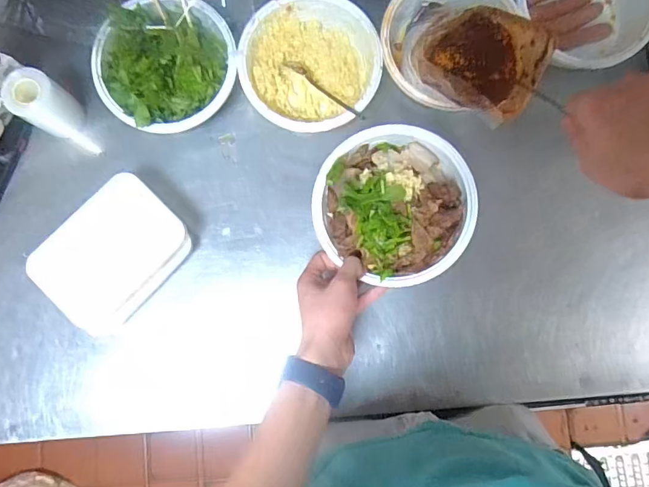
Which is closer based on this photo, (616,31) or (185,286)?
(185,286)

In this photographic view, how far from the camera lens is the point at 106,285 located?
56.3 cm

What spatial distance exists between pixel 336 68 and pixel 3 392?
0.583 metres

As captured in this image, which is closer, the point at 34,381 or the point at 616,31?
the point at 34,381

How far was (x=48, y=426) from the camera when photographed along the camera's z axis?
588 mm

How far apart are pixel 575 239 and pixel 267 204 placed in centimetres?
39.4

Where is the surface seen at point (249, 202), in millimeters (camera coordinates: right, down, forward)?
(-97, -53, 614)

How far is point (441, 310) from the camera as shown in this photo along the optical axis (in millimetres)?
597

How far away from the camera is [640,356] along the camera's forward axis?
600mm

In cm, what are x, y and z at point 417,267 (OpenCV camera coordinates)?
(9.8, 2.6, 50.6)

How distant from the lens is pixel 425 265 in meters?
0.507

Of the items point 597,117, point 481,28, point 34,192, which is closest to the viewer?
point 597,117

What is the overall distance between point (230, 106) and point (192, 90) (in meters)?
0.068

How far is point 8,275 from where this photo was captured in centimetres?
60.1

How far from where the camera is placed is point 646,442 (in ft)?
4.413

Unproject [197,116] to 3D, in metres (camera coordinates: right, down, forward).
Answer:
(-0.154, -0.153, 0.578)

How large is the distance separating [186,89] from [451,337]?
1.452 ft

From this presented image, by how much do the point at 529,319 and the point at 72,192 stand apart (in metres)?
0.607

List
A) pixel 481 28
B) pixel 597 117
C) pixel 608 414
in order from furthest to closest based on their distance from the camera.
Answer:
pixel 608 414, pixel 481 28, pixel 597 117

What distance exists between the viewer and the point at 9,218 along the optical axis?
61.5 centimetres

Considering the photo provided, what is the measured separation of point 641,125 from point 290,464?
0.356 meters

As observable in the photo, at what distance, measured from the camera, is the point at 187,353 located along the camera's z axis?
58.8 centimetres
